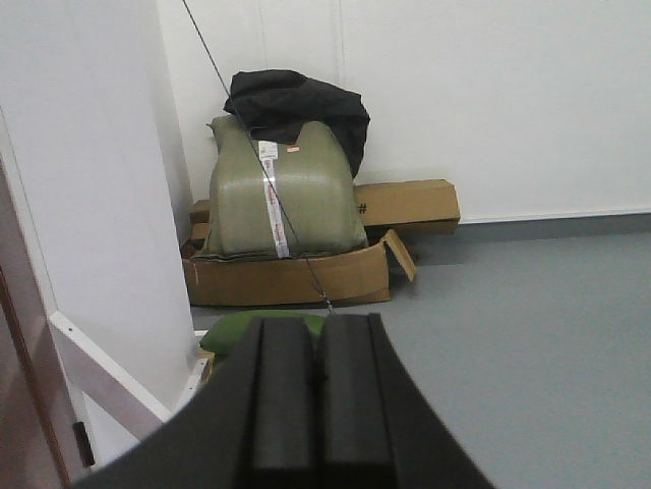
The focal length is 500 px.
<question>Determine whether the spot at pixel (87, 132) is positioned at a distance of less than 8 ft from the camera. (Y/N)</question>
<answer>Y</answer>
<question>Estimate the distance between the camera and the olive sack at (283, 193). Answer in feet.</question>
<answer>6.2 ft</answer>
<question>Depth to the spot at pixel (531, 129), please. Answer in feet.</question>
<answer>7.5 ft</answer>
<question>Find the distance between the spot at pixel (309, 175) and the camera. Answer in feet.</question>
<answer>6.2 ft</answer>
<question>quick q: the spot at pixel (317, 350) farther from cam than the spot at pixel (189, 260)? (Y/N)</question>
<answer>N</answer>
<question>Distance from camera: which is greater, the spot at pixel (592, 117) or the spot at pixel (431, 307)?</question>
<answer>the spot at pixel (592, 117)</answer>
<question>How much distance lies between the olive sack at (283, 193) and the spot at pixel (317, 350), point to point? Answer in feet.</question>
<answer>5.9 ft</answer>
